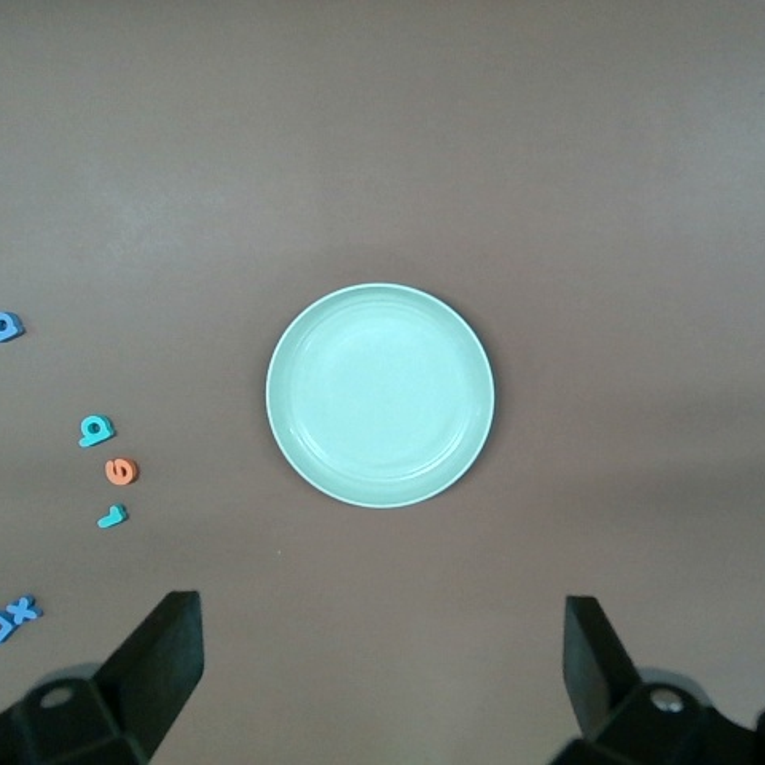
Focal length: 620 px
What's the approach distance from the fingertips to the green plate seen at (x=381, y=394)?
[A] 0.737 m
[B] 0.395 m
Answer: [B]
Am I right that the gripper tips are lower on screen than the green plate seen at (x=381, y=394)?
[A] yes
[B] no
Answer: [A]
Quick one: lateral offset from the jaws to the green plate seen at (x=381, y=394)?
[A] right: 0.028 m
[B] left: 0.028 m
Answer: [B]
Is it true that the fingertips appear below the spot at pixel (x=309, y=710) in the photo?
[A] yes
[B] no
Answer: [B]
